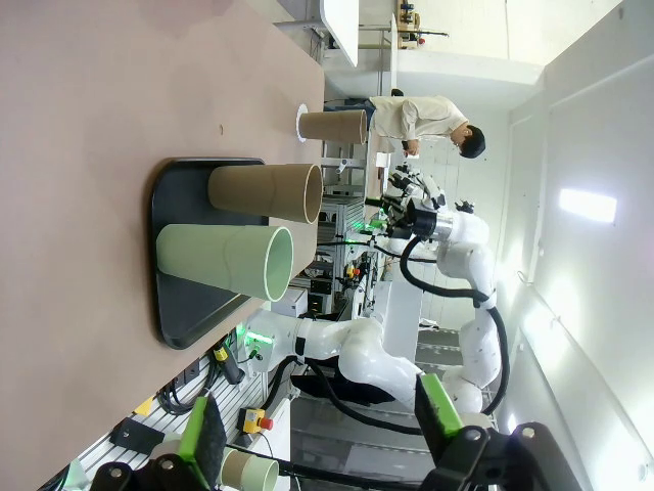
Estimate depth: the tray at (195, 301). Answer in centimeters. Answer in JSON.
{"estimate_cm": 53.7}
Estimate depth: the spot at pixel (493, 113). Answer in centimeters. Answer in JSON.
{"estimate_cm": 439.9}
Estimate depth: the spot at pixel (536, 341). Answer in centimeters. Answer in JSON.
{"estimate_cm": 321.4}
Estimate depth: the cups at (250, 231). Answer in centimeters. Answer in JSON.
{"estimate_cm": 39.3}
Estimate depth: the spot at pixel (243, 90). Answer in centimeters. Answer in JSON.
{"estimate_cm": 58.6}
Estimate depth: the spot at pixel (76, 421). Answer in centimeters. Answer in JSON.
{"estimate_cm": 31.2}
